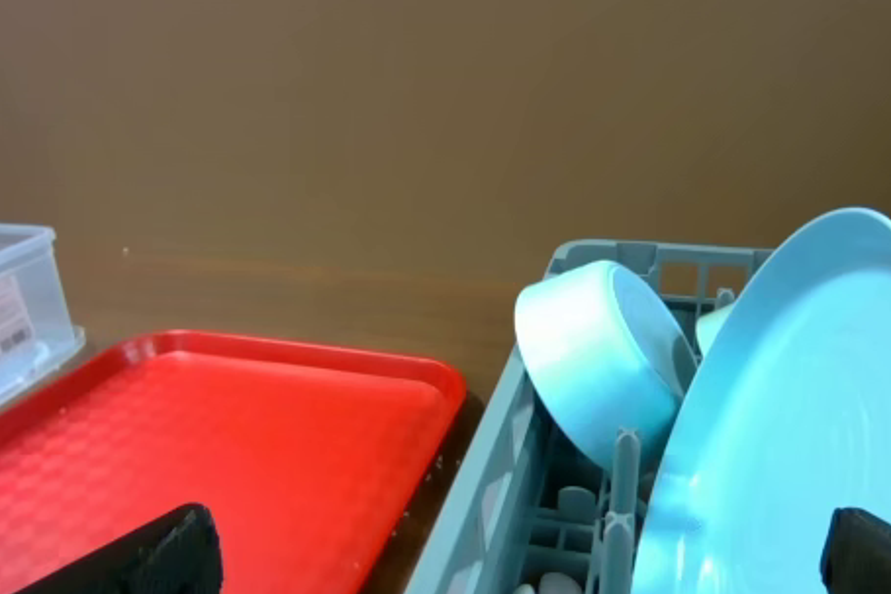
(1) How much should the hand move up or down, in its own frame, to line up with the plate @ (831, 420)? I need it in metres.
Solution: For the arm to point straight at the plate @ (831, 420), its up/down shift in gripper coordinates is 0.060 metres down.
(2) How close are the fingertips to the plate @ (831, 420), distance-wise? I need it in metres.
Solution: From the end effector fingertips to the plate @ (831, 420) it is 0.171 metres.
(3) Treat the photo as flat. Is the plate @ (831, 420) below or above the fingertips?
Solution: In the photo, the plate @ (831, 420) is above the fingertips.
